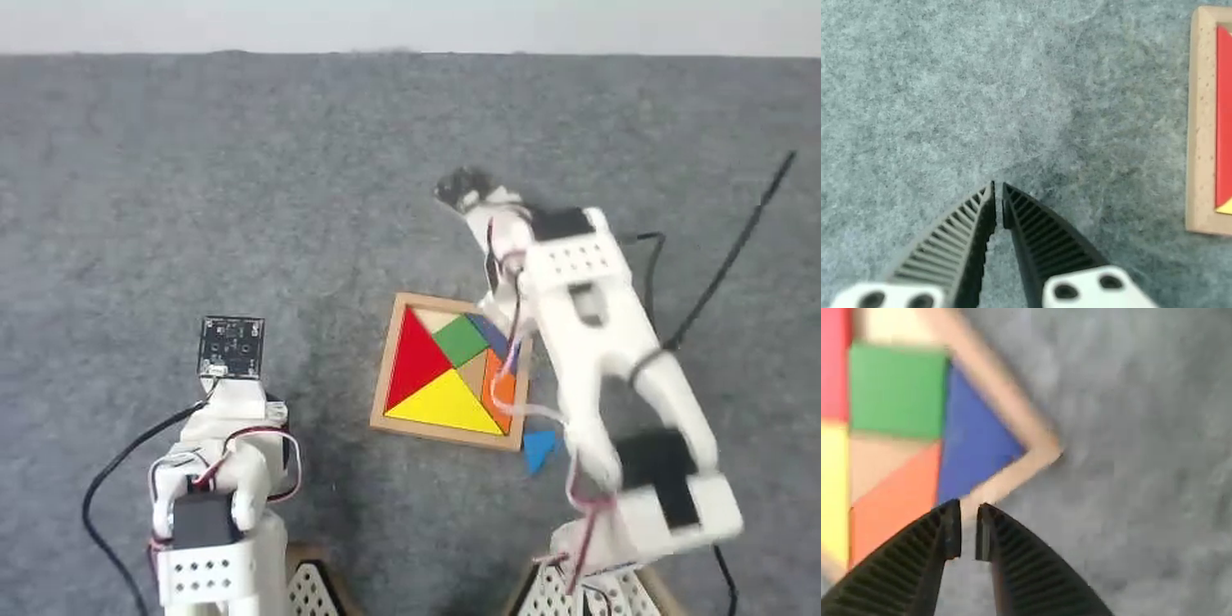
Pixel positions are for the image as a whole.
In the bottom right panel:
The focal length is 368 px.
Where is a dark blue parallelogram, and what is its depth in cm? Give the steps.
Pixel: (973, 442)
Endpoints: (943, 433), (1017, 439)
Size in the image = √((1017 - 943)² + (439 - 433)²) = 74 px
True size ≈ 3.2 cm
Depth = focal length × true size / size in the image = 368 × 3.2 / 74 = 15.9 cm
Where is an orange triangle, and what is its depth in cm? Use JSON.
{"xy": [889, 508], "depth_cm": 16.6}
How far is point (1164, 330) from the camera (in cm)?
14.8
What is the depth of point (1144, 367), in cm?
15.2
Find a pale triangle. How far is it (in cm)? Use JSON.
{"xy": [889, 311], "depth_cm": 14.0}
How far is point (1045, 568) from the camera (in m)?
0.097
